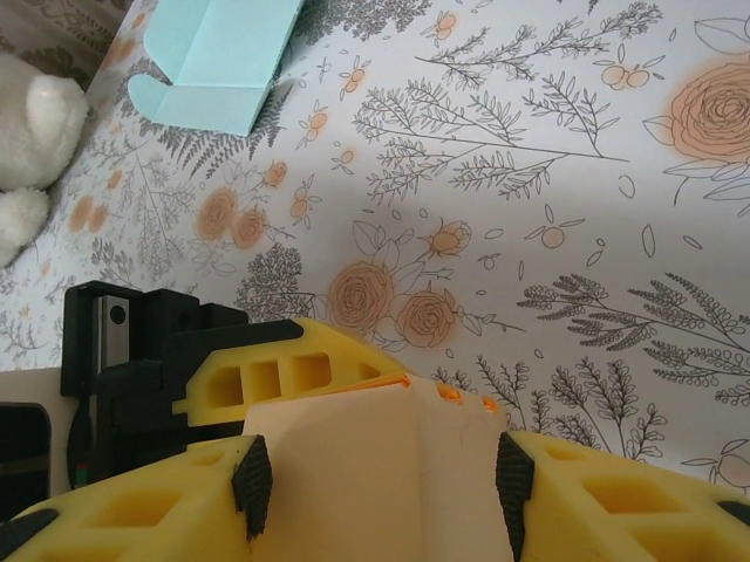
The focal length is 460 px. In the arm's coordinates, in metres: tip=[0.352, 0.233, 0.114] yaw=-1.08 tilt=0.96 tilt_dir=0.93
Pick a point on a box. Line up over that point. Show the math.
Box: pixel (375, 468)
Spot straight below the gripper: (384, 454)
Gap right in the picture ≈ -0.001 m
Gap up in the picture ≈ -0.003 m
Picture right, in the arm's axes = (cos(yaw), sin(yaw)) = (cos(-1.08), sin(-1.08)) = (0.471, -0.882)
Picture up, in the arm's axes = (-sin(yaw), cos(yaw)) = (0.882, 0.471)
Move = gap right × picture right + gap up × picture up = -0.001 × (0.471, -0.882) + (-0.003) × (0.882, 0.471) = (-0.003, -0.001) m
New position = tip + move = (0.352, 0.233) + (-0.003, -0.001) = (0.349, 0.232) m
Distance to move = √((-0.003)² + (-0.001)²) = 0.003 m
Lined up already (within 0.02 m)? 0.003 < 0.02, so yes
